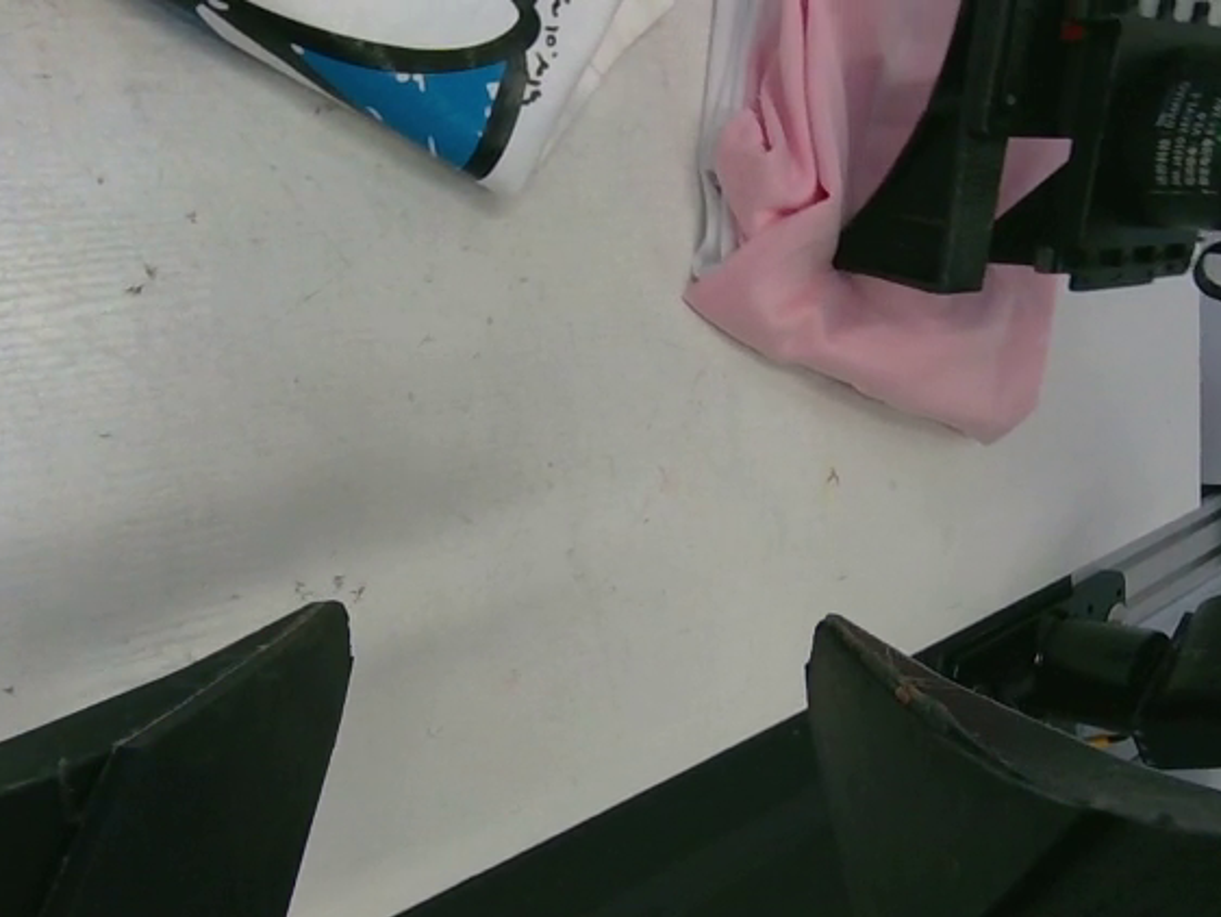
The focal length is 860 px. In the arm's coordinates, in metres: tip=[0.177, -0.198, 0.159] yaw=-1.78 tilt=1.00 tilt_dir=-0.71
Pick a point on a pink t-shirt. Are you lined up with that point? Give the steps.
Pink t-shirt: at (935, 348)
Going straight down, the gripper lands at: (318, 564)
Gap right in the image ≈ 0.263 m
Gap up in the image ≈ 0.087 m
Image right, in the arm's axes = (cos(yaw), sin(yaw)) = (cos(-1.78), sin(-1.78)) = (-0.208, -0.978)
Image up, in the arm's axes = (-sin(yaw), cos(yaw)) = (0.978, -0.208)
Move = gap right × image right + gap up × image up = 0.263 × (-0.208, -0.978) + 0.087 × (0.978, -0.208) = (0.030, -0.275) m
Target = tip + move = (0.177, -0.198) + (0.030, -0.275) = (0.207, -0.473) m
Distance to move = √(0.030² + (-0.275)²) = 0.277 m
Lined up (within 0.02 m)? 0.277 ≥ 0.02, so no
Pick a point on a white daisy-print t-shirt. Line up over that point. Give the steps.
White daisy-print t-shirt: at (435, 55)
Going straight down, the gripper lands at: (318, 564)
Gap right in the image ≈ 0.023 m
Gap up in the image ≈ 0.147 m
Image right, in the arm's axes = (cos(yaw), sin(yaw)) = (cos(-1.78), sin(-1.78)) = (-0.208, -0.978)
Image up, in the arm's axes = (-sin(yaw), cos(yaw)) = (0.978, -0.208)
Move = gap right × image right + gap up × image up = 0.023 × (-0.208, -0.978) + 0.147 × (0.978, -0.208) = (0.139, -0.053) m
Target = tip + move = (0.177, -0.198) + (0.139, -0.053) = (0.316, -0.251) m
Distance to move = √(0.139² + (-0.053)²) = 0.149 m
Lined up before moving (within 0.02 m)? 0.149 ≥ 0.02, so no
